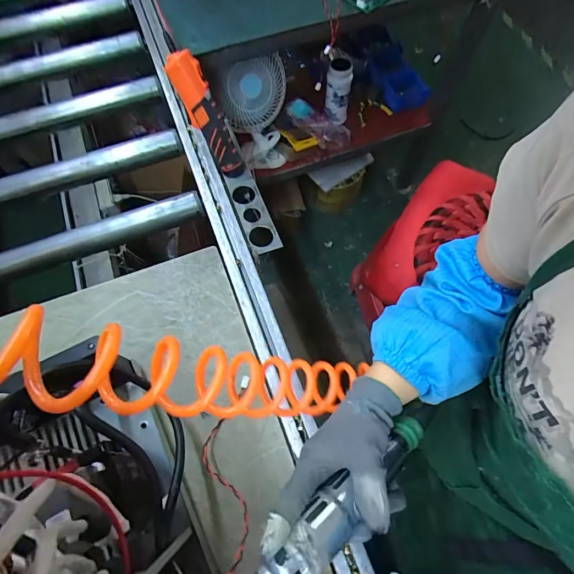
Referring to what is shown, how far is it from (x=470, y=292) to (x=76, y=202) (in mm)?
839

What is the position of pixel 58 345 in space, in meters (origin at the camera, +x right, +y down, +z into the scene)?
(-0.312, 0.080, 0.479)

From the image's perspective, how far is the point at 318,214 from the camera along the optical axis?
1307mm

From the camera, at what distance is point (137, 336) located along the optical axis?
1.604 feet

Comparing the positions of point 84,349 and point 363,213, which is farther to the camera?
point 363,213

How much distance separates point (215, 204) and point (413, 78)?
980 millimetres

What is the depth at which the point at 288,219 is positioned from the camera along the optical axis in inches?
48.15

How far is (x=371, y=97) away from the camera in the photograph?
112.3 centimetres

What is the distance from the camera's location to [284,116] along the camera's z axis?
98.0 centimetres

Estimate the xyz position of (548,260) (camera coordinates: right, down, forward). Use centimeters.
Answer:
(16.8, -1.7, 22.6)

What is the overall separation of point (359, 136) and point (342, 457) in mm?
994

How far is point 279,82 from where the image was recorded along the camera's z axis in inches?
34.48

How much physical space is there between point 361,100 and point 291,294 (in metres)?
0.665

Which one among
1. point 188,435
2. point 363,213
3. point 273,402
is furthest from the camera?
point 363,213

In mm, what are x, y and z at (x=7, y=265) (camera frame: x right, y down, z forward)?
(-427, -32, 537)

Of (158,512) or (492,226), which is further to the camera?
(158,512)

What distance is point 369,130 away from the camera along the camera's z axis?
1.080 metres

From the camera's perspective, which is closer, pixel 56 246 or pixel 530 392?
pixel 530 392

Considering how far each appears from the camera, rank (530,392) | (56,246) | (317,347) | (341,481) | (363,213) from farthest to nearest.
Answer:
(363,213) > (317,347) > (56,246) > (341,481) > (530,392)

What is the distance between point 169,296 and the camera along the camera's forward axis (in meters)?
0.510

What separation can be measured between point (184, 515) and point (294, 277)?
0.913 m

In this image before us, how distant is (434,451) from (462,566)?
0.135 m

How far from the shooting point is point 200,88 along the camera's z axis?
0.521 meters
